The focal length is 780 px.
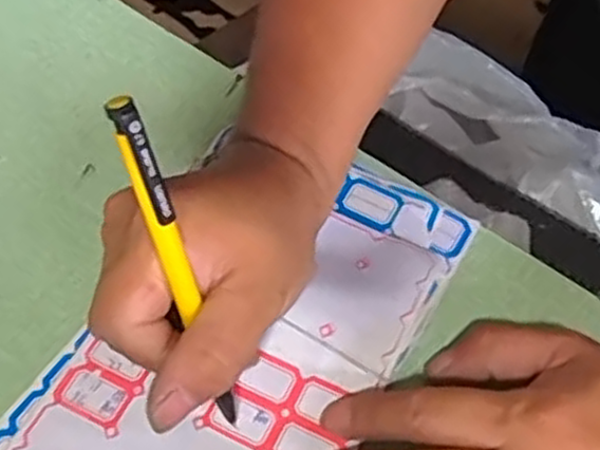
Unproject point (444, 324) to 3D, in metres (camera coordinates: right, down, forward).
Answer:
(0.063, 0.044, 0.343)

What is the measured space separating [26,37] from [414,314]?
259mm

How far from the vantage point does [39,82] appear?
40.7 cm

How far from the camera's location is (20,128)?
15.35 inches

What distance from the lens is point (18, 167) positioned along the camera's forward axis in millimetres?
378

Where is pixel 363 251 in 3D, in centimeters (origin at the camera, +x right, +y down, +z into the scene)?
(2.9, 1.2, 35.7)

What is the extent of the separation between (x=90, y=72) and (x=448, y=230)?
8.06 inches

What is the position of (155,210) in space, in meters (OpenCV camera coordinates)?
(-0.046, -0.005, 0.244)

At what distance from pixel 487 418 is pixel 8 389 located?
7.37 inches

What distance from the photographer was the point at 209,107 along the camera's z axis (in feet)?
1.34

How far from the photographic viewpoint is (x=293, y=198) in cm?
29.7

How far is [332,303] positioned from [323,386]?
0.04 meters

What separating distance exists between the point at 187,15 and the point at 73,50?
1.14 metres

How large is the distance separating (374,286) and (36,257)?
0.15 meters

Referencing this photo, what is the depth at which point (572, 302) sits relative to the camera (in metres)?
0.35

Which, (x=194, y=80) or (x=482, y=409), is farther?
(x=194, y=80)

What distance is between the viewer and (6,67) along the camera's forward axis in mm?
411

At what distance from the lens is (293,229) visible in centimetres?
29.0

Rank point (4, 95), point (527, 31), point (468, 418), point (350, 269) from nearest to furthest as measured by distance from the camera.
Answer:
point (468, 418)
point (350, 269)
point (4, 95)
point (527, 31)

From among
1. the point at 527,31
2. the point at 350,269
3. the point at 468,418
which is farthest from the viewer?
the point at 527,31

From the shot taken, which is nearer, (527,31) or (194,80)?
(194,80)

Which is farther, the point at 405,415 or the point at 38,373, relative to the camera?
the point at 38,373

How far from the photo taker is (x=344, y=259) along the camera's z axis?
1.161 ft
